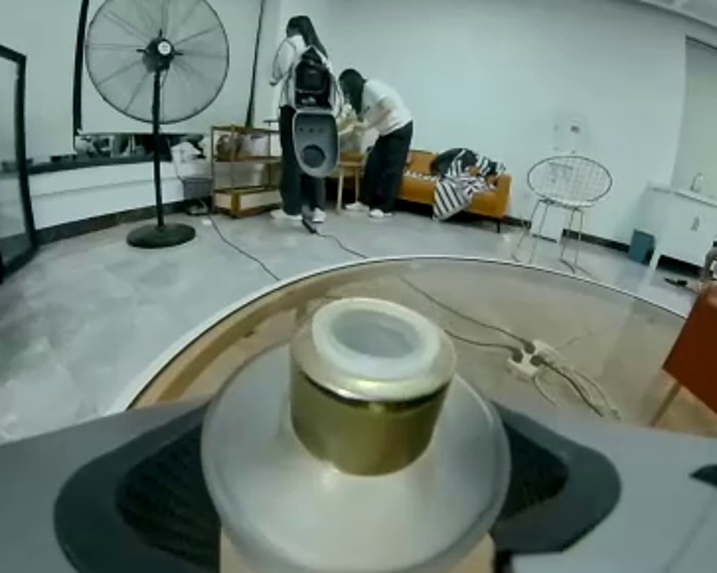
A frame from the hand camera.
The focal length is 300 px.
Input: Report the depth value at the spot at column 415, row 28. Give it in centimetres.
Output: ~262.6 centimetres.
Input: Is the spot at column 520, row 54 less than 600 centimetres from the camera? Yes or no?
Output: Yes.
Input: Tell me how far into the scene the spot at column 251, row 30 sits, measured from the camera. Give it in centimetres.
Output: ~224.5 centimetres.
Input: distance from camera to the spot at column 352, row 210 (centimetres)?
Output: ~278.6 centimetres.
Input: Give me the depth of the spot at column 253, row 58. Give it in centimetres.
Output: ~242.2 centimetres.
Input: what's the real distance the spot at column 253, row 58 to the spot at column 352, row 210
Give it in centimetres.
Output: ~192.1 centimetres.
